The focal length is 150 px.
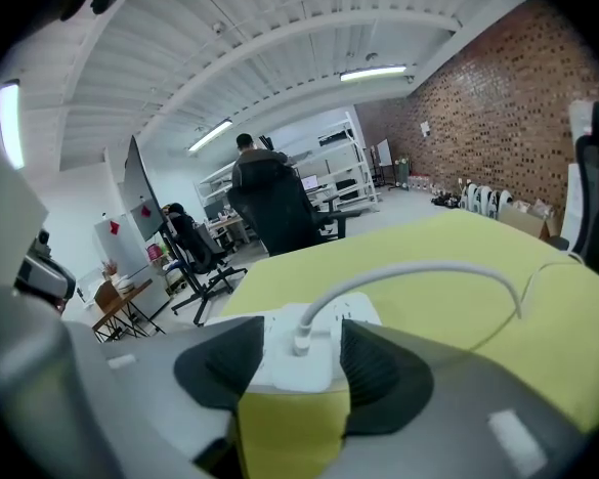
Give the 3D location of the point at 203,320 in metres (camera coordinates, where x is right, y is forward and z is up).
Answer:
(-0.986, 1.320, -0.823)

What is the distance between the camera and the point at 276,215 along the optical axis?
938 mm

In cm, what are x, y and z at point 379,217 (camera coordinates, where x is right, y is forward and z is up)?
(143.8, 258.0, 40.4)

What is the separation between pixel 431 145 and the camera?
2356 mm

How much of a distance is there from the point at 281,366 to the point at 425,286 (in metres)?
0.192

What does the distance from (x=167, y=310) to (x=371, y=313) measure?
2706 millimetres

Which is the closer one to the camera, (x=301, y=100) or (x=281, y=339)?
(x=281, y=339)

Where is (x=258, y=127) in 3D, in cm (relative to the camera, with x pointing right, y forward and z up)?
(-97.3, 314.0, 264.3)

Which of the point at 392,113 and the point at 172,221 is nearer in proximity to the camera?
the point at 172,221

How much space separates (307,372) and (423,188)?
4319 mm

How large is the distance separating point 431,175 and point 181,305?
509.5 cm

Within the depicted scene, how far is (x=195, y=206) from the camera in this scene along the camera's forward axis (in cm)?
345.1

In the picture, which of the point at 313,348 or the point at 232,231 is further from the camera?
the point at 232,231

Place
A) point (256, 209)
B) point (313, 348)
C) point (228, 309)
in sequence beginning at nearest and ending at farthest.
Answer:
point (313, 348)
point (228, 309)
point (256, 209)

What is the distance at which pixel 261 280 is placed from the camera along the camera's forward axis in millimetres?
314

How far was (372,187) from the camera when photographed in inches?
103.41

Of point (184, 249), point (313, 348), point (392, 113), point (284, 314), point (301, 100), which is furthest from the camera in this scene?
point (392, 113)

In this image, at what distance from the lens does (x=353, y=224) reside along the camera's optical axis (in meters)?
2.683

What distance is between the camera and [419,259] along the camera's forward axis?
0.688 ft

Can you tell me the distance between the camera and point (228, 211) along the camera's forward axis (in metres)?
3.006

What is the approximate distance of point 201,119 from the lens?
2353 millimetres

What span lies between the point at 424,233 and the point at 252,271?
0.407 metres

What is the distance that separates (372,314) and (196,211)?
4344 millimetres
